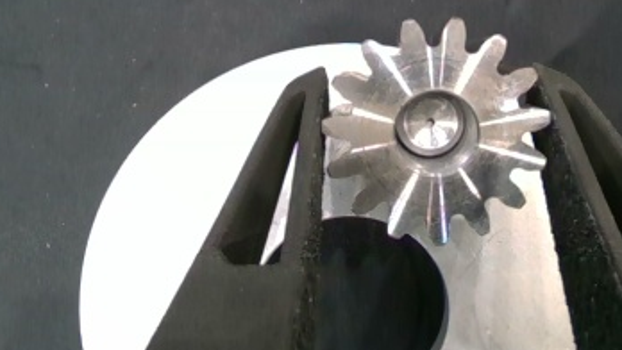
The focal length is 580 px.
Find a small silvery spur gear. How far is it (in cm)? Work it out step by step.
Pixel: (429, 127)
Endpoints: (418, 231), (455, 18)
Size in pixels = √((455 − 418)² + (231 − 18)²) = 216 px
Actual size ≈ 3.9 cm
Distance = focal length × actual size / size in pixels = 580 × 3.9 / 216 = 10.5 cm
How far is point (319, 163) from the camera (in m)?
0.096
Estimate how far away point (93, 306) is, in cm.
14.5
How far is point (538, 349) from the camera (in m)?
0.151
